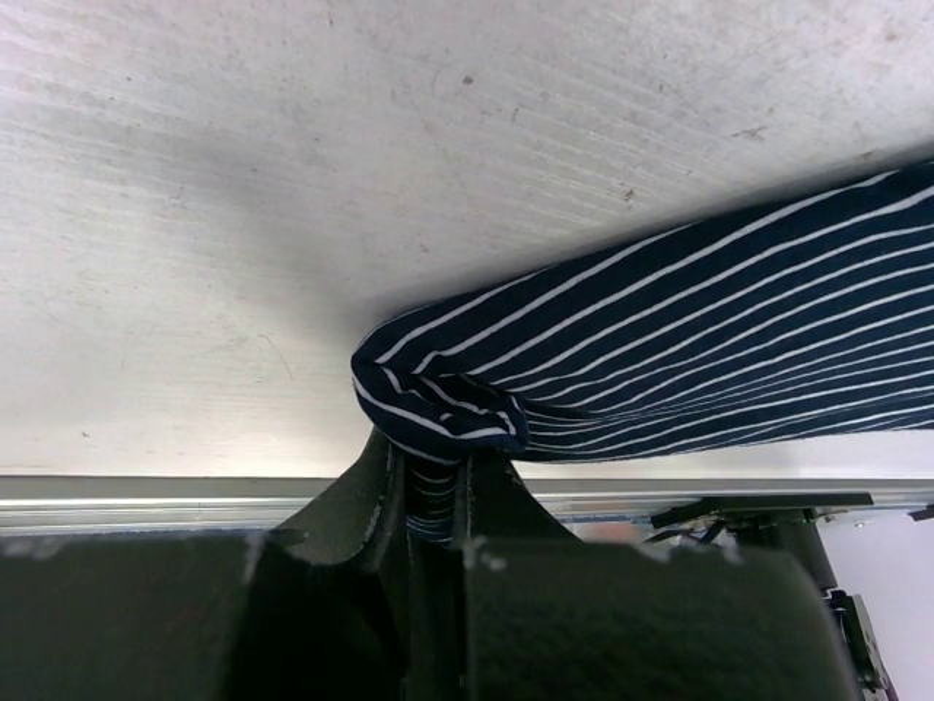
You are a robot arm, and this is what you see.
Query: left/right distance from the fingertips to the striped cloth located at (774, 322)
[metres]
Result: right 0.067
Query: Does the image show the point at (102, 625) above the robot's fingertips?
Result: no
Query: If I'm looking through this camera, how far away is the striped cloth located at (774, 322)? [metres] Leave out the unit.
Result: 0.113
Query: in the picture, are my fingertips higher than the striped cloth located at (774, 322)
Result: no
